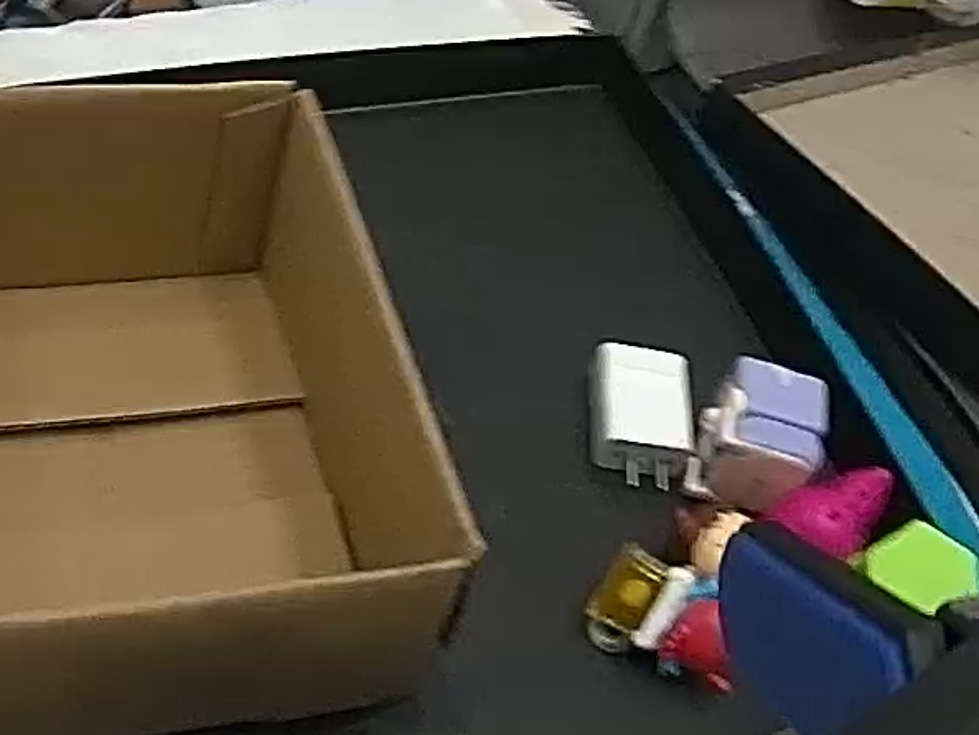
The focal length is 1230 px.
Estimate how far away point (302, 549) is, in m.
0.408
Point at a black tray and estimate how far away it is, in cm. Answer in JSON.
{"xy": [505, 191], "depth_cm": 57.0}
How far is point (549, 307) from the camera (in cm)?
52.6
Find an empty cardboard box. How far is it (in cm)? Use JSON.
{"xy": [152, 391], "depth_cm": 44.9}
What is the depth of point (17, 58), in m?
0.586
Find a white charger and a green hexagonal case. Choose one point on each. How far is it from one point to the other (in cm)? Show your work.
White charger: at (633, 406), depth ≈ 46.9 cm
Green hexagonal case: at (925, 559), depth ≈ 39.6 cm
Difference across the image ≈ 10.8 cm
Depth difference = 46.9 - 39.6 = 7.3 cm
Distance = √(difference across the image² + depth difference²) = √(10.8² + 7.3²) = 13.0 cm
